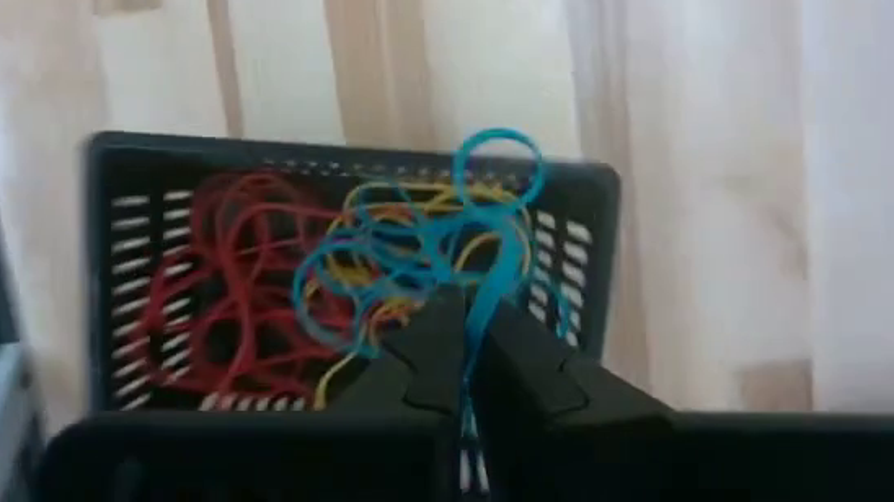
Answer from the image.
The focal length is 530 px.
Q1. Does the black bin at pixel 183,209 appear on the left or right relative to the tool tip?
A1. left

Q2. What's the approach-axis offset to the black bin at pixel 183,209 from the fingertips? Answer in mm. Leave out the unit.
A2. 86

